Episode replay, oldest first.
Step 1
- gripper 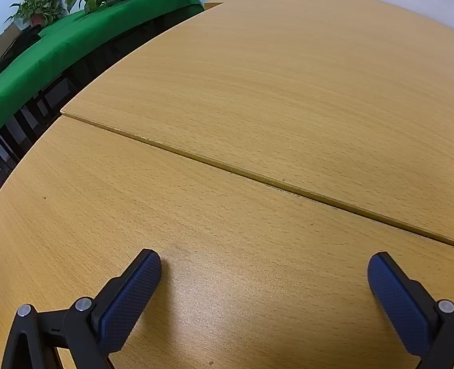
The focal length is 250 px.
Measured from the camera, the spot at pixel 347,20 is 0.312 m away.
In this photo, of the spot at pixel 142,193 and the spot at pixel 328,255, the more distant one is the spot at pixel 142,193.
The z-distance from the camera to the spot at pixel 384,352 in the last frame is 0.075 m.
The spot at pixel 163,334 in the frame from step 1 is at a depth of 0.098 m.
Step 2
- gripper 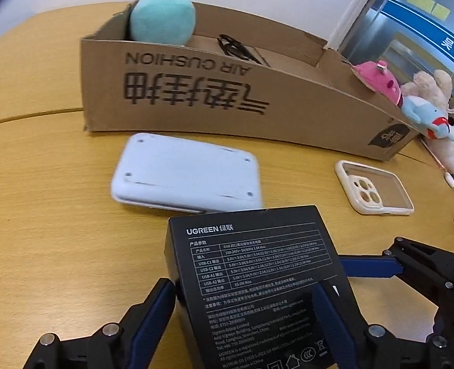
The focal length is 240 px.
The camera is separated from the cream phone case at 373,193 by 0.249 m.
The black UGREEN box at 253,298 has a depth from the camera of 0.106 m.
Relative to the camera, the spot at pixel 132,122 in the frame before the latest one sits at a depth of 0.191 m.
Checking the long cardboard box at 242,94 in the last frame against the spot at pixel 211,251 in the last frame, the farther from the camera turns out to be the long cardboard box at 242,94 in the last frame.
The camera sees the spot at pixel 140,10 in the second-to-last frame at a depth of 0.649 m.
